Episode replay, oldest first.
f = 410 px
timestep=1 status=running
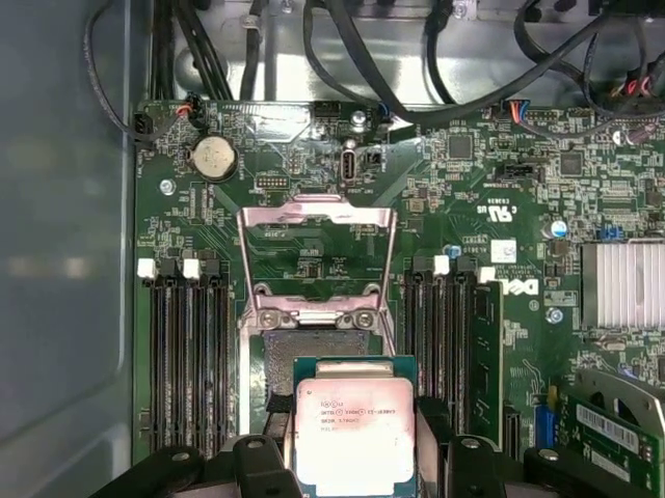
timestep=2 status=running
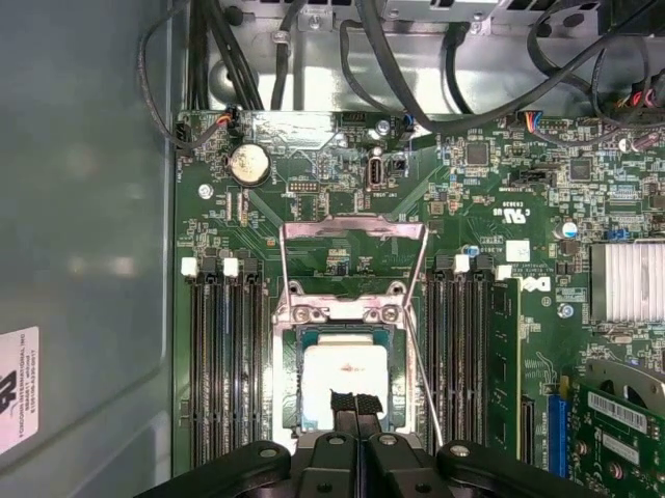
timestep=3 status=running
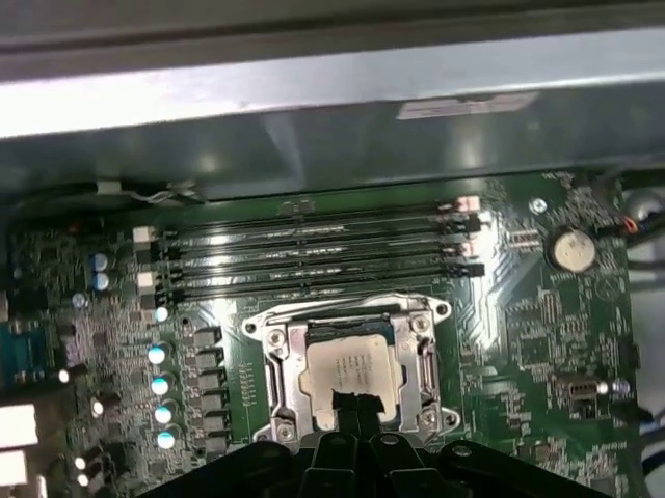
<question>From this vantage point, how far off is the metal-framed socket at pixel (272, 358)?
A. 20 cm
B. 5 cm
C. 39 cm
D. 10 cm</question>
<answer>A</answer>
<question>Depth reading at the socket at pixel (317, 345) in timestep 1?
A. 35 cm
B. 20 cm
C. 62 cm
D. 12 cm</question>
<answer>B</answer>
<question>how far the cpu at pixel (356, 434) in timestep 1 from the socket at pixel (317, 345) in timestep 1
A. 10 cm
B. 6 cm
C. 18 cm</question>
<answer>B</answer>
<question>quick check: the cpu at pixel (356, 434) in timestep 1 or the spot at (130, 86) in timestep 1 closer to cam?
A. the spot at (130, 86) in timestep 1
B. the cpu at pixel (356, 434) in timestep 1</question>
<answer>B</answer>
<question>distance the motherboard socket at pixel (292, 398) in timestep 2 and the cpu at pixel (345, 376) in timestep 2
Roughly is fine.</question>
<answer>3 cm.</answer>
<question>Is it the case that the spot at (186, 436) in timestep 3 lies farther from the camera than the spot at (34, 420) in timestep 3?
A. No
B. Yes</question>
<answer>B</answer>
